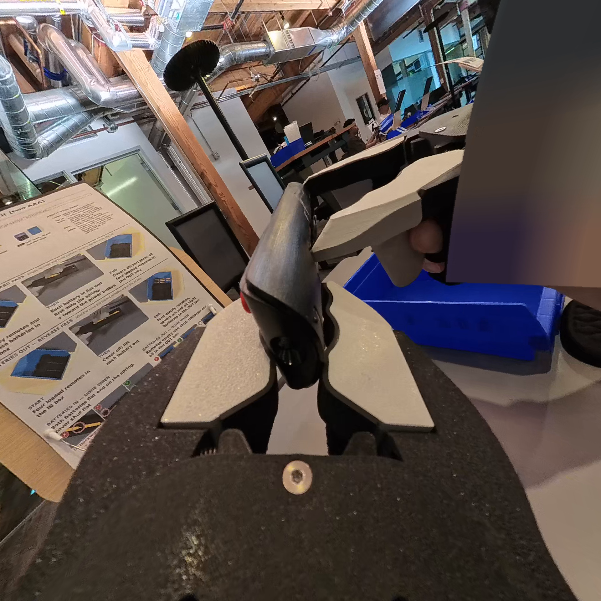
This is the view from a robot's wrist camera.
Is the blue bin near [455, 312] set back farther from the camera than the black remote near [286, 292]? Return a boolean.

true

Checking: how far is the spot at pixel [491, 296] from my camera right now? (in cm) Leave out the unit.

42.6

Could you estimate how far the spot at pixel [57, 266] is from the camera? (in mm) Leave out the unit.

382

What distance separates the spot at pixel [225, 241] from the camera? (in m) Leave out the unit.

1.018

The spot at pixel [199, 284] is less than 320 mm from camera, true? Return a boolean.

false

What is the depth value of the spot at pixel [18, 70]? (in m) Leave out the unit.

2.734

